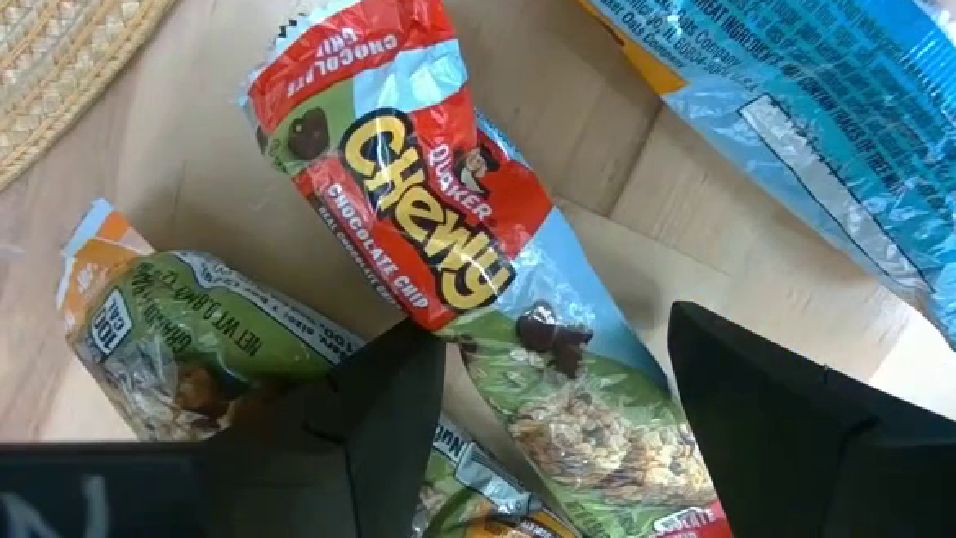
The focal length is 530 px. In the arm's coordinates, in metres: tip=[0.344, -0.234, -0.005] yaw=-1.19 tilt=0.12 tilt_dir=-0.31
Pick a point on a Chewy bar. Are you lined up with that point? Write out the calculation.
Chewy bar: at (793, 44)
Where the gripper would land: (570, 330)
Offset right in the picture ≈ 0.026 m
Offset up in the picture ≈ 0.053 m
Picture right, in the arm's axes = (cos(yaw), sin(yaw)) = (cos(-1.19), sin(-1.19)) = (0.372, -0.928)
Picture up, in the arm's axes = (-sin(yaw), cos(yaw)) = (0.928, 0.372)
Move = offset right × picture right + offset up × picture up = 0.026 × (0.372, -0.928) + 0.053 × (0.928, 0.372) = (0.059, -0.004) m
Target = tip + move = (0.344, -0.234) + (0.059, -0.004) = (0.403, -0.238) m
Distance to move = √(0.059² + (-0.004)²) = 0.059 m
Lined up (within 0.02 m)? 0.059 ≥ 0.02, so no
